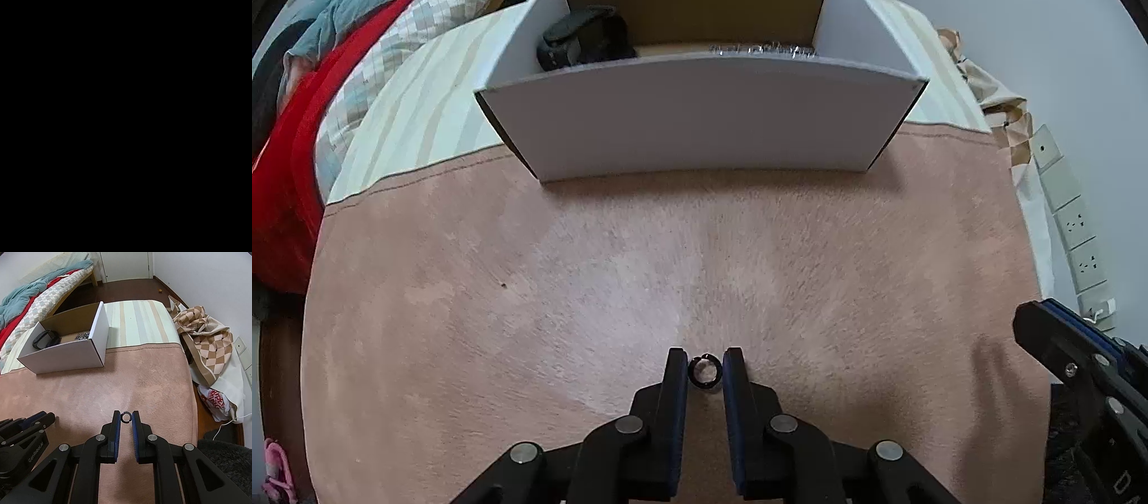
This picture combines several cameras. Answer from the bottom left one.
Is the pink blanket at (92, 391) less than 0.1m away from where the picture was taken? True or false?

false

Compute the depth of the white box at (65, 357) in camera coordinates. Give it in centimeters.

18.0cm, roughly.

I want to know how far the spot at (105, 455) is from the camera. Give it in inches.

The spot at (105, 455) sits about 2.5in away.

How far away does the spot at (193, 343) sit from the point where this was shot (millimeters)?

502mm from the camera.

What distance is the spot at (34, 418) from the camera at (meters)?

Looks like 0.135m.

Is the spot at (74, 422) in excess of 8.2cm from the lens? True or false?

true

